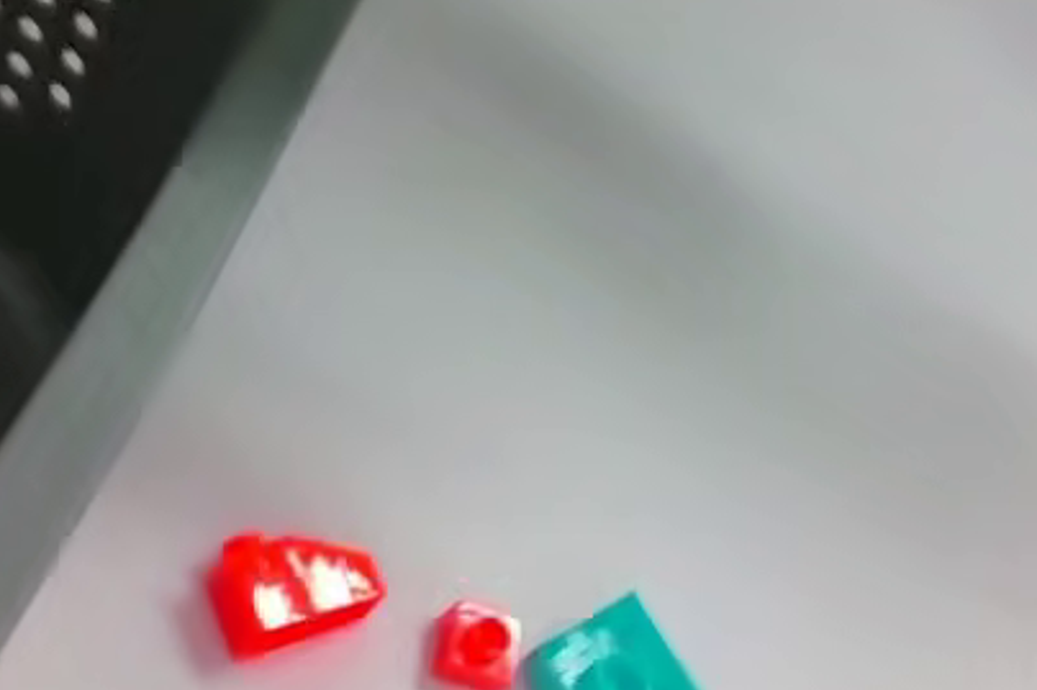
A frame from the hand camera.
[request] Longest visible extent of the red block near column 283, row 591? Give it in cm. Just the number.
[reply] 3.4
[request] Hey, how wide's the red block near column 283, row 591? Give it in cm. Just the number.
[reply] 2.1
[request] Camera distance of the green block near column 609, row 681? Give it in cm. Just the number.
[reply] 35.2
